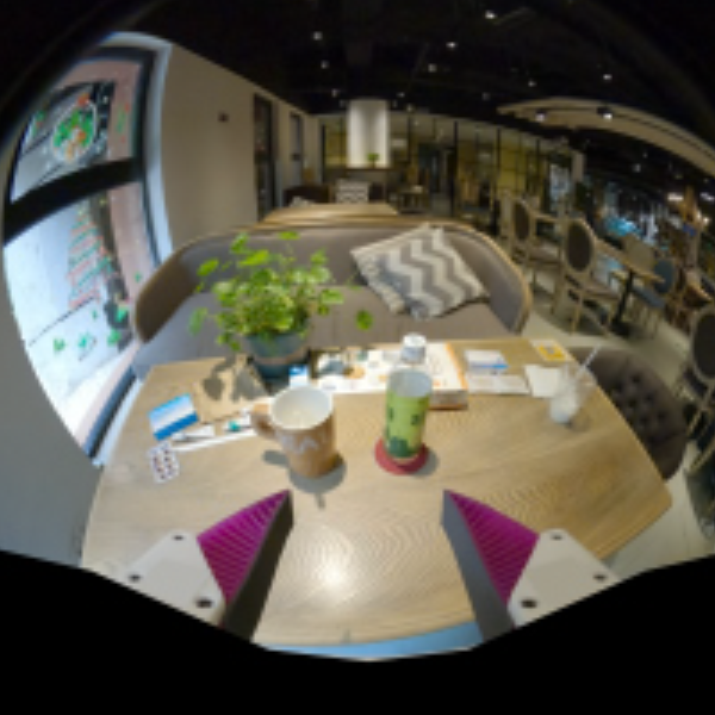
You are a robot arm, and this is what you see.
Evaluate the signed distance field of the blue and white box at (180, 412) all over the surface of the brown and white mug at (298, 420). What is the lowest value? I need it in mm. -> 177
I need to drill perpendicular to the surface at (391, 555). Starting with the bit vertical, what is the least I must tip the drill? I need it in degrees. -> 0
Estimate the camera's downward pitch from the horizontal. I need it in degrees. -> 35
